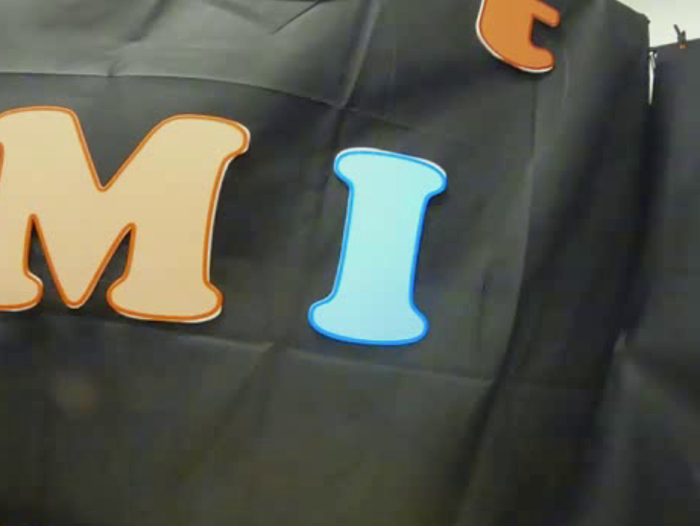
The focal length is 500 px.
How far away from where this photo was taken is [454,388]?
658 mm

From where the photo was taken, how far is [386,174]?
0.685 meters

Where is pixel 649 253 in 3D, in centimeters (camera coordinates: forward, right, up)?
(86.7, 57.6, 6.0)

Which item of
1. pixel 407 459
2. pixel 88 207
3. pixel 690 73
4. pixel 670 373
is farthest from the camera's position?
pixel 690 73

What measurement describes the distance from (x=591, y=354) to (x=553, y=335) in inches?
4.09

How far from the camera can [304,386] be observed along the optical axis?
1.980 ft

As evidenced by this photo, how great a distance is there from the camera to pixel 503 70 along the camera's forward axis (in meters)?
0.798

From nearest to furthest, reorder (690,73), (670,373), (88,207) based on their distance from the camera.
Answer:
(88,207)
(670,373)
(690,73)

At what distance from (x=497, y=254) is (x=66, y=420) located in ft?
2.089

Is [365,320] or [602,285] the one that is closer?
[365,320]

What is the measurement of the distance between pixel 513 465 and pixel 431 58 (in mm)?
739

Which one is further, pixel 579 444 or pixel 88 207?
pixel 579 444

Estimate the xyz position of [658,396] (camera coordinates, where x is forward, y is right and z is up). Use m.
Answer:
(0.735, 0.543, -0.226)

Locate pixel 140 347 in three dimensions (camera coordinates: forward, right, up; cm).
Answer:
(55.8, -25.1, -10.2)

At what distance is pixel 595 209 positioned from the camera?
804mm

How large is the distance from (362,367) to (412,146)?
360 mm

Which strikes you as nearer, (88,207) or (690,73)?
(88,207)

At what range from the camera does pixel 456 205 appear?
2.345 feet

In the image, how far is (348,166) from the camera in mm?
669

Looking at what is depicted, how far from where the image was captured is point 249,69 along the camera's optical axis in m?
0.648

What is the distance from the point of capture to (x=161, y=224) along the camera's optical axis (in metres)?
0.580

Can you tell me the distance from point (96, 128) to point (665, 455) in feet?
3.336

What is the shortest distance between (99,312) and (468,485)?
1.901 ft
